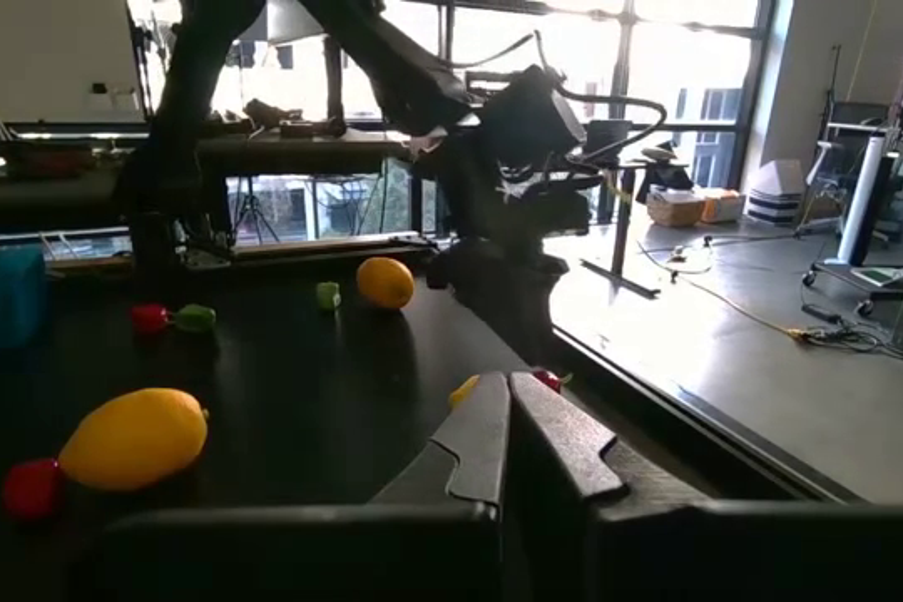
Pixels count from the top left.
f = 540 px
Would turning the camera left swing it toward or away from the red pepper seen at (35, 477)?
Toward.
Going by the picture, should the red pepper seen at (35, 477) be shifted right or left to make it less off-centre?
Right.
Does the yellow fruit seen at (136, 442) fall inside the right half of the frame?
No.
